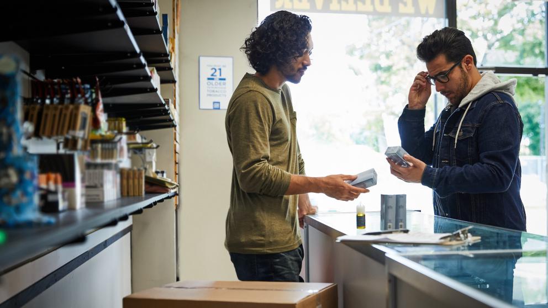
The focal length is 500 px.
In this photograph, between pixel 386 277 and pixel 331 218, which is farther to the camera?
pixel 331 218

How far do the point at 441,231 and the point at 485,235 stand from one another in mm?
155

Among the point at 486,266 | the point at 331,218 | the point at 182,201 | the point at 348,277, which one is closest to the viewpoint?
the point at 486,266

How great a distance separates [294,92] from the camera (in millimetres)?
4539

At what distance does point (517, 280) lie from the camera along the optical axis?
1045mm

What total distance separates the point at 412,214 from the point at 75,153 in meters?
1.78

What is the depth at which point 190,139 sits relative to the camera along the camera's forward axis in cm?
425

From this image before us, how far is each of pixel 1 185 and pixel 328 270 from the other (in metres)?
1.72

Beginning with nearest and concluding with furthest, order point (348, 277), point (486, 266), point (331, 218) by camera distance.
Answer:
point (486, 266), point (348, 277), point (331, 218)

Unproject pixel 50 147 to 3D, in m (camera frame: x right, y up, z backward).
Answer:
(-0.64, 0.02, -1.43)

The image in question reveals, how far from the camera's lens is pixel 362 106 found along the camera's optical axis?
15.2 ft

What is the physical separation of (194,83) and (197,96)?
11 cm

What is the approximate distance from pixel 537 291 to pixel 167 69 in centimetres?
198

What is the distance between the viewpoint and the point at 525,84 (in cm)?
490

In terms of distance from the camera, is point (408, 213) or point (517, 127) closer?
point (517, 127)

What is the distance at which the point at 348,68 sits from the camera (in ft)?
15.1

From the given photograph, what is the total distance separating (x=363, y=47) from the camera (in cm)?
462

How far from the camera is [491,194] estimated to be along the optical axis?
208 cm

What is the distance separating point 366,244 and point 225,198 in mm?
2834

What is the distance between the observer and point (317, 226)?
7.59 ft

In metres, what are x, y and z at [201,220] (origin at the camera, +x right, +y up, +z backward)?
(-0.62, -0.57, -4.27)

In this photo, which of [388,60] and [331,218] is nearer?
[331,218]

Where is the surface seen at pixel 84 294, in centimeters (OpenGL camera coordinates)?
(-78, -58, -206)
